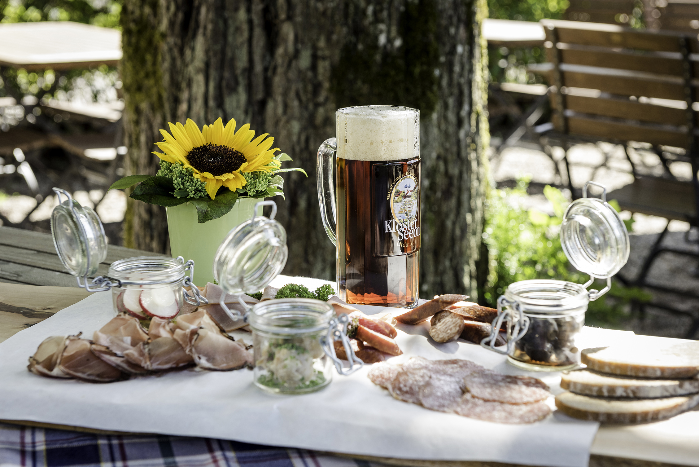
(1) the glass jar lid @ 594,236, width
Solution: roughly 3.2 in
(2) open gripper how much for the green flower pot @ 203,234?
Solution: roughly 3.3 in
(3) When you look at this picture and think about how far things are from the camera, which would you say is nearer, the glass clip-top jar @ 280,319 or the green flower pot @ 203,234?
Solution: the glass clip-top jar
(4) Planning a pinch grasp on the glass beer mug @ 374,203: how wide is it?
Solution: roughly 3.6 in
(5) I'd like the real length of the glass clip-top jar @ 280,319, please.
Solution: roughly 5.7 in
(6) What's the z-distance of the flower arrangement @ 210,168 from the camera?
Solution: roughly 38.9 in
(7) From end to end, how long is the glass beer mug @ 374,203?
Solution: roughly 7.4 in
